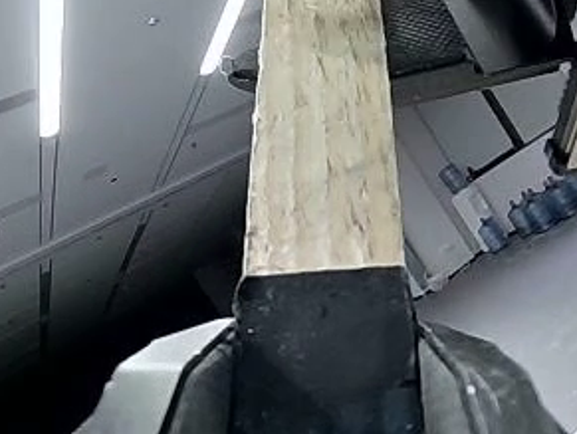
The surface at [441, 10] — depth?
Estimated at 6.3 inches.
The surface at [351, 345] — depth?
Estimated at 3.5 inches.
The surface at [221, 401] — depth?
Estimated at 3.2 inches.
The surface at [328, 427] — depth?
Estimated at 3.2 inches.
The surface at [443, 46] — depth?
Estimated at 6.1 inches.
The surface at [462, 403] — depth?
Estimated at 2.5 inches.
